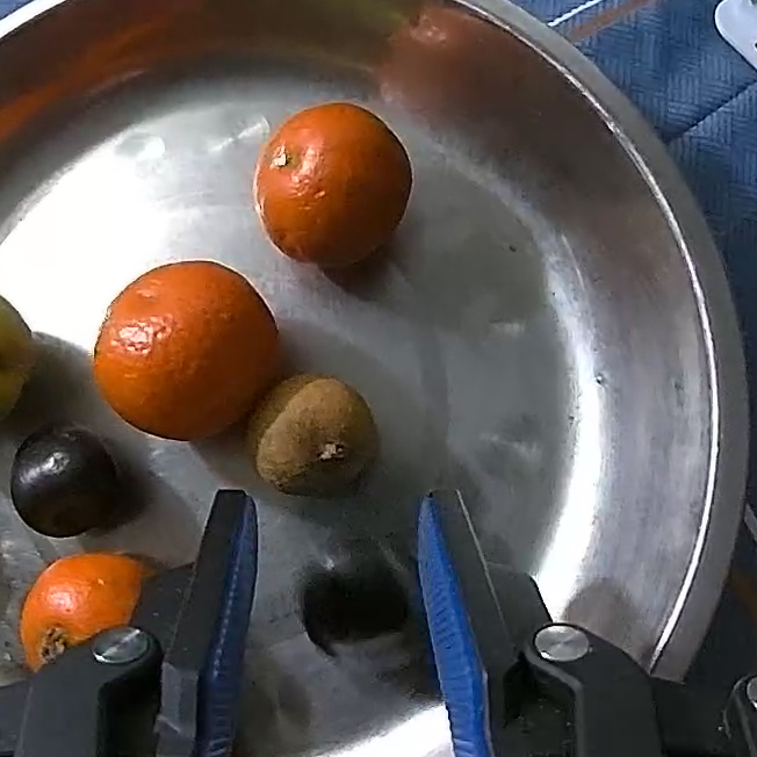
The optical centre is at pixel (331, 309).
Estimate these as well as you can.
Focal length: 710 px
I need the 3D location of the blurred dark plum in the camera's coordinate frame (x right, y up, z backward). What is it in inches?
(0.2, -2.4, -6.0)
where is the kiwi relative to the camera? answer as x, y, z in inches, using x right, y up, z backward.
(-0.1, -0.8, -5.5)
